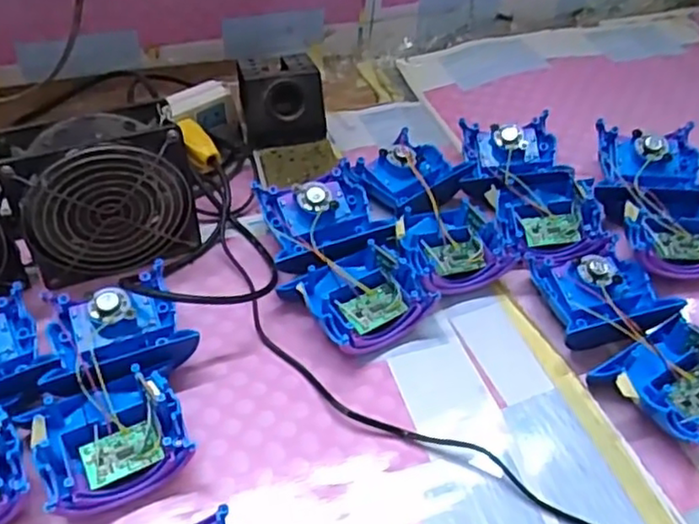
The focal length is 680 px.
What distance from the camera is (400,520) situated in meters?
0.396

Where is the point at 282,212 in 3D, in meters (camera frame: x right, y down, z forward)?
(-0.053, -0.039, 0.532)

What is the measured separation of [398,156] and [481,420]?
0.791ft

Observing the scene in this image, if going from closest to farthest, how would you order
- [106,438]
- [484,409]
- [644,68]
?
[106,438] → [484,409] → [644,68]

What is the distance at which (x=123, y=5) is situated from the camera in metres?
0.639

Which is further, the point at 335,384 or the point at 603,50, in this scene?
the point at 603,50

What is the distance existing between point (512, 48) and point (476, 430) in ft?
1.598

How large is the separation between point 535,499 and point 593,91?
45.8cm

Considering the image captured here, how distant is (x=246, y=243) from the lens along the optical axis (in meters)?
0.550

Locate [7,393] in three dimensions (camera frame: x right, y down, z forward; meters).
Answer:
(-0.208, 0.080, 0.417)

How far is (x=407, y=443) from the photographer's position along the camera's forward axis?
430 millimetres

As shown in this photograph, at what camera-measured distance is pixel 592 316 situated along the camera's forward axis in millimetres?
475

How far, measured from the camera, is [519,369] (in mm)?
474

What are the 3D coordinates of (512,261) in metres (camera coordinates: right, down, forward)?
(0.123, 0.000, 0.508)

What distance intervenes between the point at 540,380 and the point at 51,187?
35.6 cm

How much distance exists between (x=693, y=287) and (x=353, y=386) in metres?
0.288

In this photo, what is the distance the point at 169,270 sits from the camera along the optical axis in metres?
0.531

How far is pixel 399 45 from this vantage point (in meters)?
0.762

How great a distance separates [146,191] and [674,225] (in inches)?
15.79

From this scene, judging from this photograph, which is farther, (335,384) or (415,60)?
(415,60)

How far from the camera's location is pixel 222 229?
549 millimetres

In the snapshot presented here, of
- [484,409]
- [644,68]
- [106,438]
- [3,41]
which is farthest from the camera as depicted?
[644,68]
